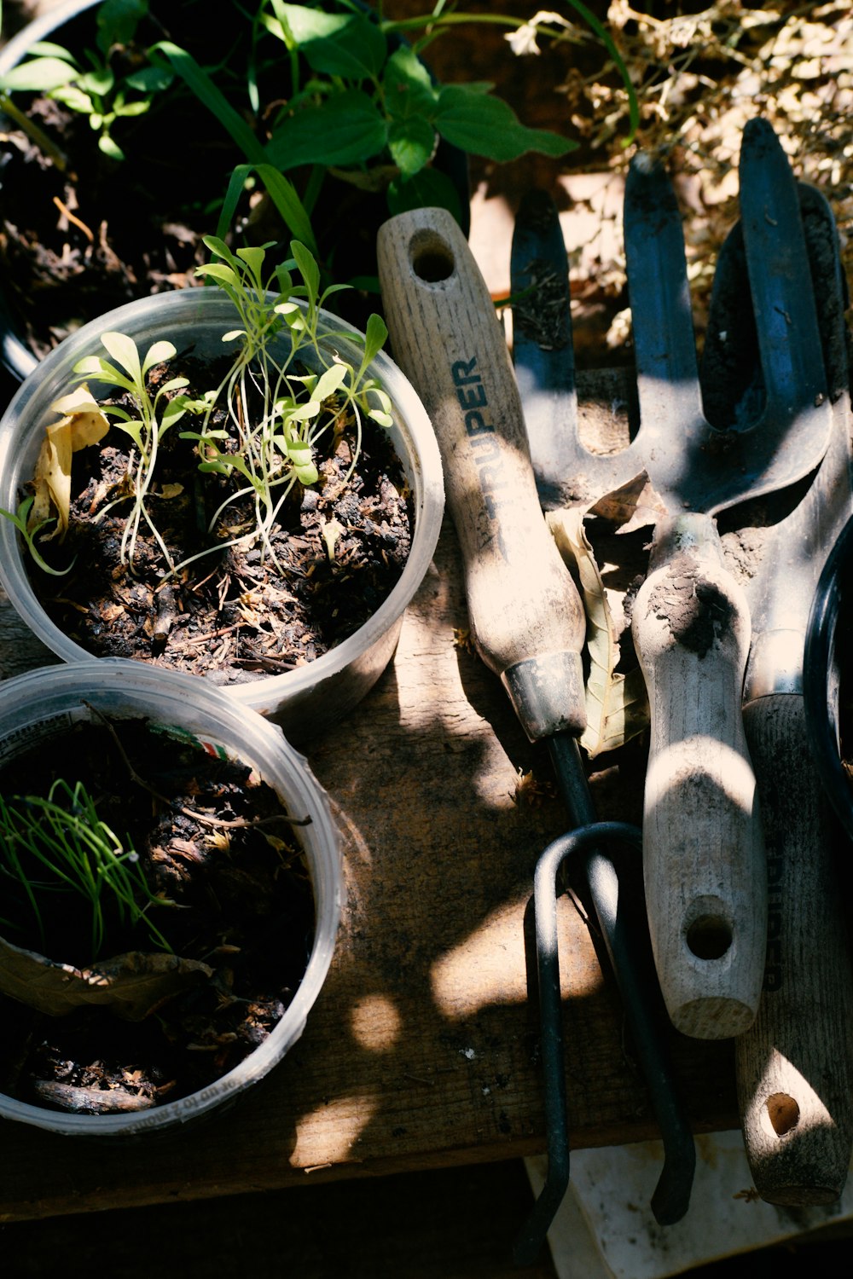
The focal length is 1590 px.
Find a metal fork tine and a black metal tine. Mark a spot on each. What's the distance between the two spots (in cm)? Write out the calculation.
Metal fork tine: pixel (543, 344), depth: about 43.0 cm
Black metal tine: pixel (633, 986), depth: about 37.1 cm
Offset in the image plane: about 16.2 cm
Depth offset = 43.0 - 37.1 = 5.9 cm
Total distance = sqrt(offset in the image plane^2 + depth offset^2) = sqrt(16.2^2 + 5.9^2) = 17.2 cm
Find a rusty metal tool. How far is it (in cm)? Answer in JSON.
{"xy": [507, 570], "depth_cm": 39.4}
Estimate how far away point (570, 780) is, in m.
0.389
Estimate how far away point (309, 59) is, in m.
0.405
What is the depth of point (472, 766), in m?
0.405
